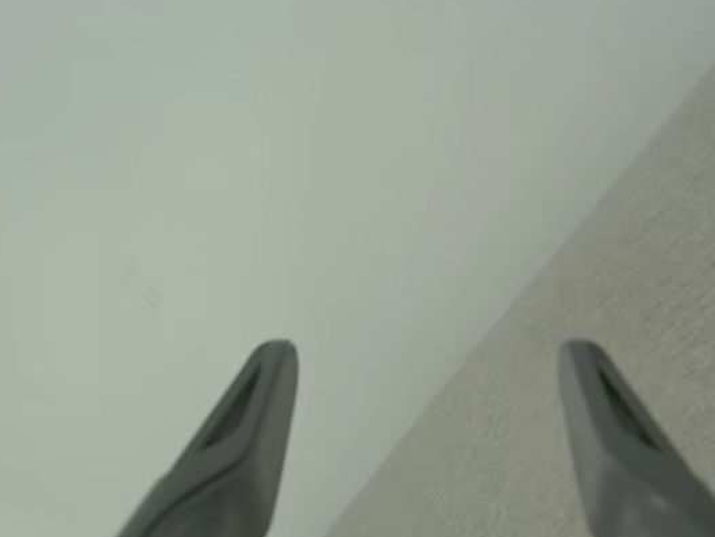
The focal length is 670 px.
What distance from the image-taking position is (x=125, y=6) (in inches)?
23.56

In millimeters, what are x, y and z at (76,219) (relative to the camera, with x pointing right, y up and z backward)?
(-282, 48, -696)

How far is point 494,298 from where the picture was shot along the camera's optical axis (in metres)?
0.675

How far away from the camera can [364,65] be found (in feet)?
1.947

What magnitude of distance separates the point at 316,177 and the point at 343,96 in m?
0.081

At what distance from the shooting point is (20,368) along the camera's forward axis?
0.791m

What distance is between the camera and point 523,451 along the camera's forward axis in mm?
332

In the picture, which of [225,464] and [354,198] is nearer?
[225,464]

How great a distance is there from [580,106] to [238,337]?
1.391 feet

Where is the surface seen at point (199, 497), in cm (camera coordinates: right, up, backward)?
(-1.9, -2.8, -7.9)

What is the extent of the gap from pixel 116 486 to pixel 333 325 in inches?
15.43

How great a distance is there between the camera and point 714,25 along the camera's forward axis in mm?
539

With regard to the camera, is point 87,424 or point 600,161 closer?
point 600,161

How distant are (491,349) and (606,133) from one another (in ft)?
0.855

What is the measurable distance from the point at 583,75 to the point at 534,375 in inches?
12.65

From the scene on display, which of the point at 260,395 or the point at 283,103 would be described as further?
the point at 283,103

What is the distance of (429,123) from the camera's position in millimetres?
608

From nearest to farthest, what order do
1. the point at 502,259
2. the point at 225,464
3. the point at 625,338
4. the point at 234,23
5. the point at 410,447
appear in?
the point at 225,464 → the point at 625,338 → the point at 410,447 → the point at 234,23 → the point at 502,259

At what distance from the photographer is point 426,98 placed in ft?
1.960

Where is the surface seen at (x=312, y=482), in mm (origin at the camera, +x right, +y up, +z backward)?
(-56, -271, -824)

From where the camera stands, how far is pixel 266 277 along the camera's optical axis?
2.292 ft

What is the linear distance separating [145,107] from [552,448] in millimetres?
494

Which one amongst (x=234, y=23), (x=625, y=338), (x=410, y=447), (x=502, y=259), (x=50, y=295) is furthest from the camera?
(x=50, y=295)
